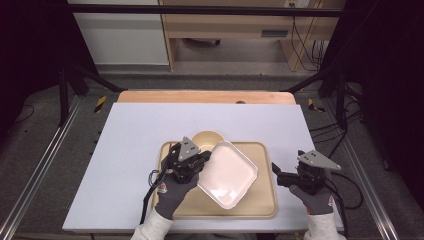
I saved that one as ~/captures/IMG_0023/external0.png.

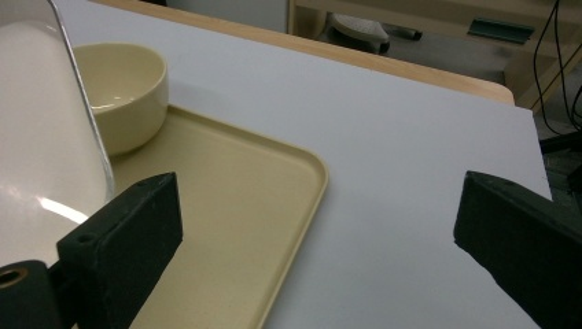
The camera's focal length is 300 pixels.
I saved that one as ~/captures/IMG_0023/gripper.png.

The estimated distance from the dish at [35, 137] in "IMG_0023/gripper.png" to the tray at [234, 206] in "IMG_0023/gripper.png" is 133 mm.
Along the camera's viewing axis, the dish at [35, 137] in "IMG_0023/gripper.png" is 142 mm out.
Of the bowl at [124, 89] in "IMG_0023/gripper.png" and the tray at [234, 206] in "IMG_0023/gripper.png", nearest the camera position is the tray.
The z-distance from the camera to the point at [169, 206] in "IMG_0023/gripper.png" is 84 mm.
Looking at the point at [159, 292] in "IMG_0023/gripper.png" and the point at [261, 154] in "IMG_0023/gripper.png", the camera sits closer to the point at [159, 292] in "IMG_0023/gripper.png".
